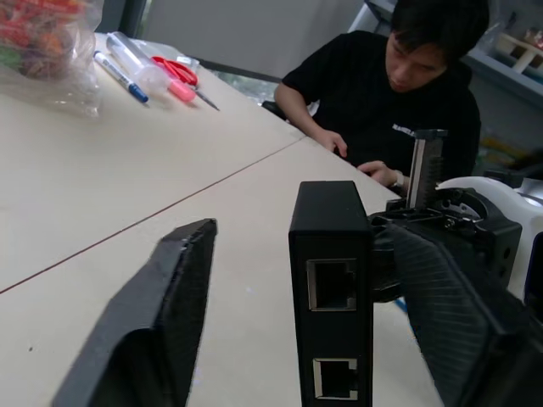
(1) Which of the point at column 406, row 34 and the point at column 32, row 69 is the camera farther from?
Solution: The point at column 406, row 34.
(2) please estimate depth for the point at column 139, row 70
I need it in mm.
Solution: 459 mm.
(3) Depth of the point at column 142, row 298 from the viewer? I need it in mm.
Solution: 65 mm.
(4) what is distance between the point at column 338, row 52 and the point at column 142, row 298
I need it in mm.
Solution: 1013 mm.
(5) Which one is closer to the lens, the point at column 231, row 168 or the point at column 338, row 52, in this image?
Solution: The point at column 231, row 168.
